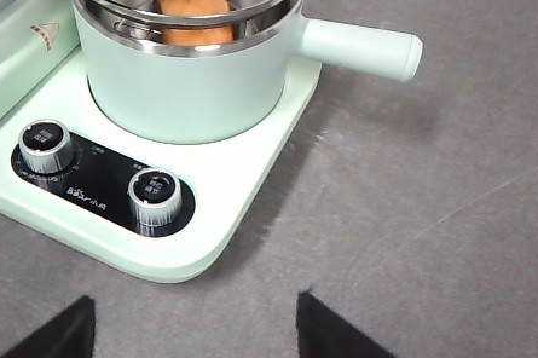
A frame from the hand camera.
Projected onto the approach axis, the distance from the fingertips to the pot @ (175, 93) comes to 9.4 inches.
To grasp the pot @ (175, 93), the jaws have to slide left.
